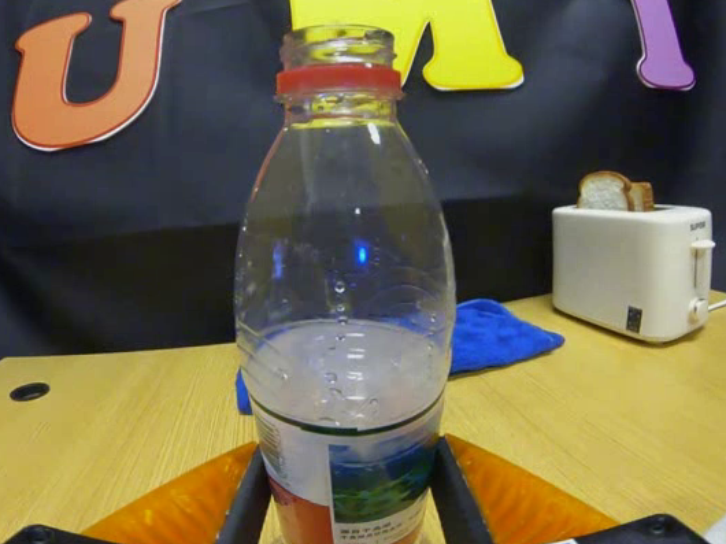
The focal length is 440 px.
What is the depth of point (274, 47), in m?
0.50
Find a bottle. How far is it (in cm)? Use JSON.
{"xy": [341, 252], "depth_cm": 8.9}
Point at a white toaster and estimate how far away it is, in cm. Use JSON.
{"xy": [628, 255], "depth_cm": 39.6}
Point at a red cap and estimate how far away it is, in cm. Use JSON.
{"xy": [330, 74], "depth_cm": 8.5}
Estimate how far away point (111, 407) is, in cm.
36.6
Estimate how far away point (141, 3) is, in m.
0.49
